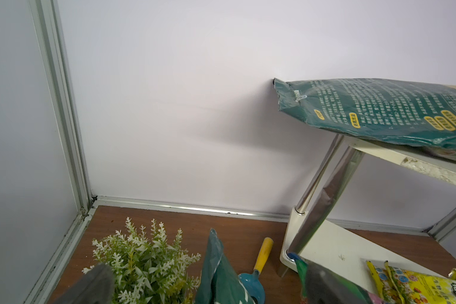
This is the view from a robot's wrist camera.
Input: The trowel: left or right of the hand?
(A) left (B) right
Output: (B) right
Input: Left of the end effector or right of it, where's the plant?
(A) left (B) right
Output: (A) left
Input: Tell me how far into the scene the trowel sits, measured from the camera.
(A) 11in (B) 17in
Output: (B) 17in
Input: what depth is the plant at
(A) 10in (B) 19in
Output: (A) 10in
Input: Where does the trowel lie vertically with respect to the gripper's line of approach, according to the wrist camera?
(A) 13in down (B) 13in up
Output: (A) 13in down
